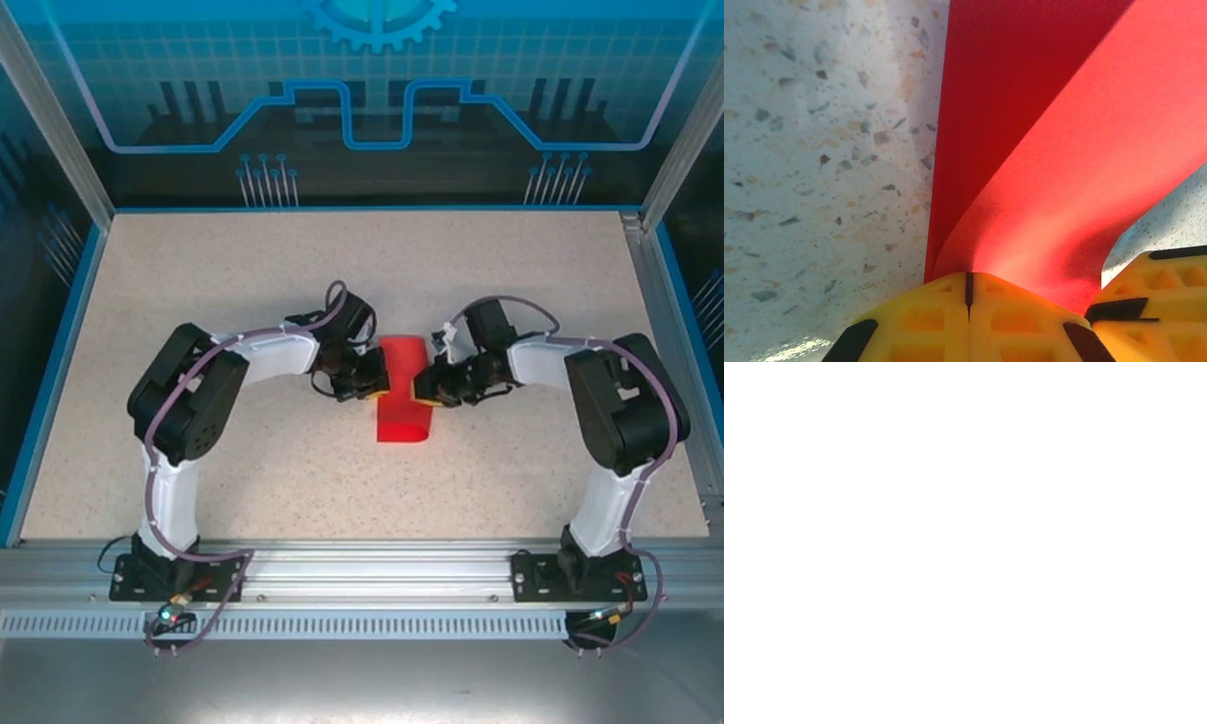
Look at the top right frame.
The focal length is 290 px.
<question>What's the depth to the sheet at (1049,151)? Roughly is fine.</question>
<answer>3 in.</answer>
<question>Not the pixel distance, the real one: how far is the sheet at (1049,151) from point (923,275)? Roughly is fine.</question>
<answer>2 in.</answer>
<question>Next: point (780,345) or point (1029,272), which is closer to the camera?</question>
<answer>Point (780,345).</answer>
<question>What's the distance from my viewpoint to point (856,314)? Roughly is fine.</question>
<answer>3 in.</answer>
<question>Please estimate how far point (822,341) lies from point (893,29). Roughly is fine.</question>
<answer>3 in.</answer>
<question>Estimate the distance from the camera to point (822,341). Roughly is fine.</question>
<answer>3 in.</answer>
<question>From where this photo was taken, how far away is point (893,29)? Roughly is fine.</question>
<answer>2 in.</answer>
